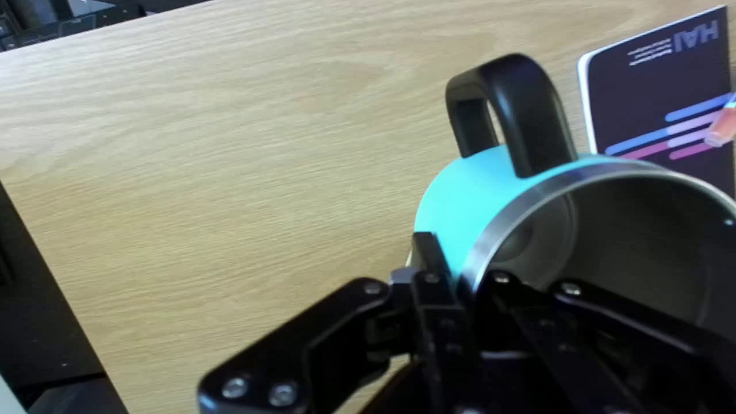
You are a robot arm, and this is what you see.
Relative to the camera, the spot at pixel (144, 115) sits at a depth of 0.42 meters.
The picture puts the spot at pixel (593, 161) at a depth of 0.13 meters.
The distance separating the spot at pixel (593, 161) and the spot at pixel (464, 146) is roughly 0.06 meters.
The segment joining the spot at pixel (257, 90) and the spot at pixel (410, 109) has a length of 0.15 meters.
The spot at pixel (257, 90) lies at roughly 0.41 meters from the camera.
The camera's distance to the spot at pixel (80, 158) comes out to 0.43 meters.
Between the spot at pixel (464, 146) and the spot at pixel (372, 209), the more distant from the lens is the spot at pixel (372, 209).
From the lens, the spot at pixel (410, 109) is about 0.42 meters away.
